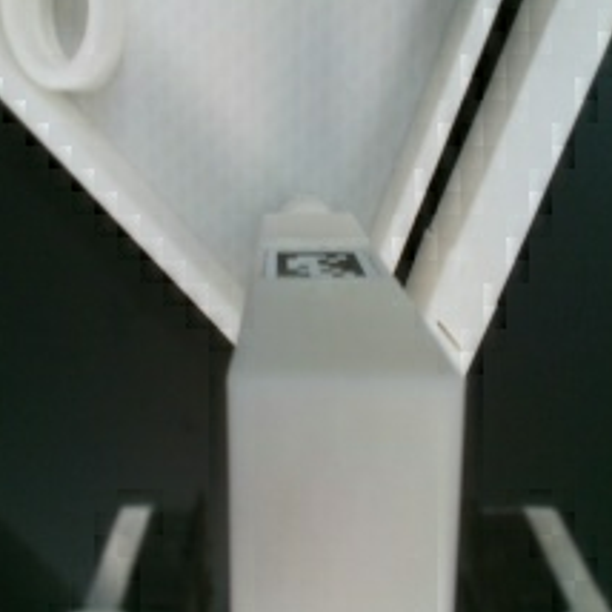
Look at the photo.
Tell me if pixel 479,447 is nearer to the camera than 0.1 meters. Write 1 for yes and 0 for no.
=> 0
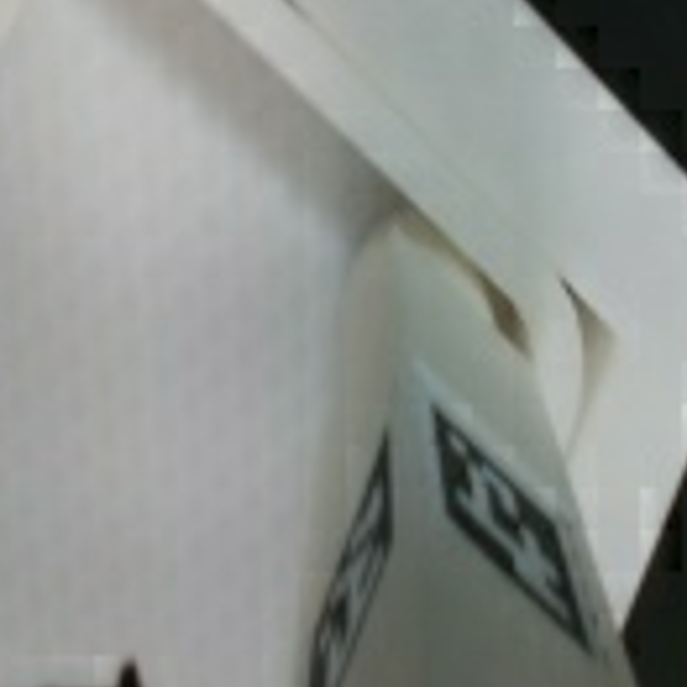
Tell me if pixel 569,65 is nearer to the camera than 0.24 meters. Write 1 for yes and 0 for no.
=> 1
